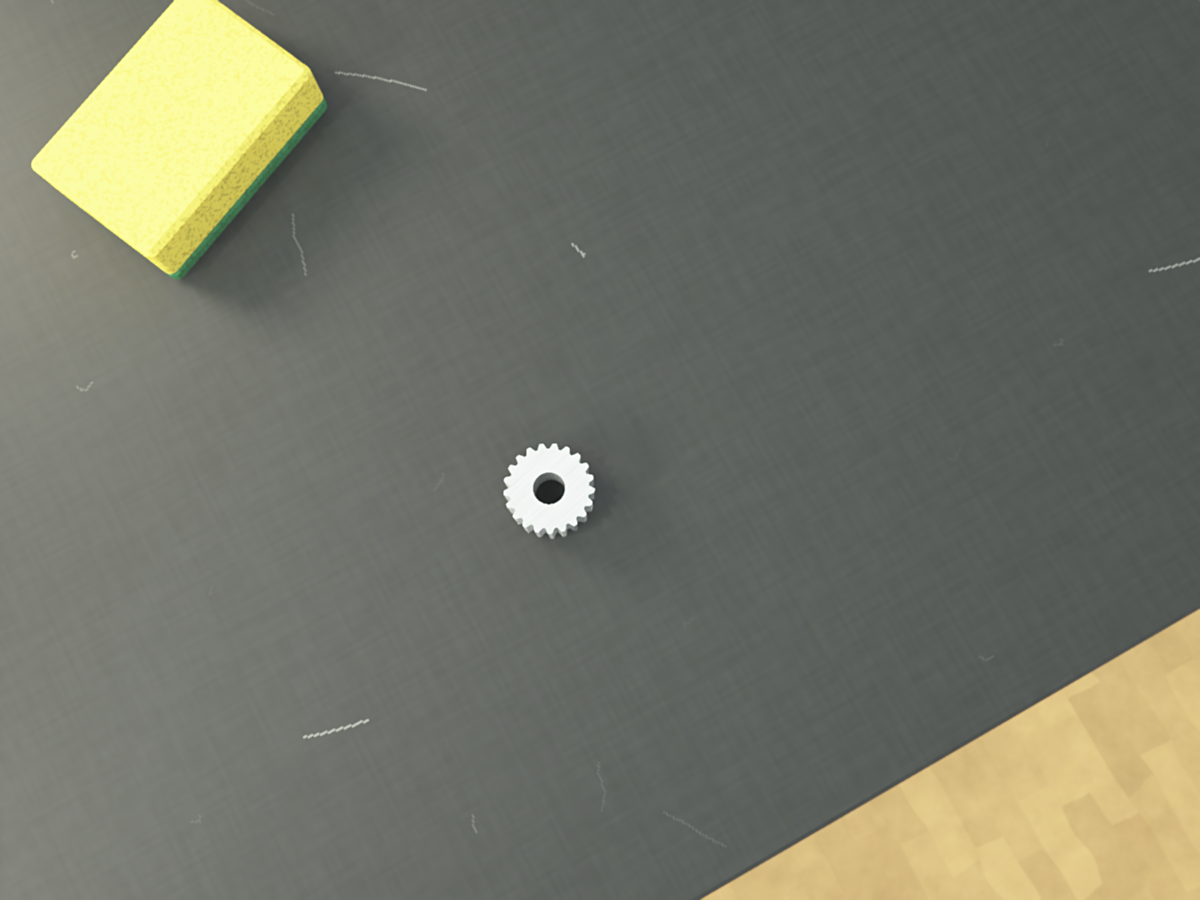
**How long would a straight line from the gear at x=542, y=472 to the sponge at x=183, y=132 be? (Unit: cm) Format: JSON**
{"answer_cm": 17.4}

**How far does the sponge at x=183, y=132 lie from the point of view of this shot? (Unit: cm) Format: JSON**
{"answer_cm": 39.8}

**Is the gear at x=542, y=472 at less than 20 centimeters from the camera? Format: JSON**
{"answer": false}

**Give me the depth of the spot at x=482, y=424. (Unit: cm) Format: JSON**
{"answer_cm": 41.1}

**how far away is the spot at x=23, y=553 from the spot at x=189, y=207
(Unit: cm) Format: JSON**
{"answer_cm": 13.6}

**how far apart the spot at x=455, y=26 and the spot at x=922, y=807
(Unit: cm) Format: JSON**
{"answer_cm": 111.7}

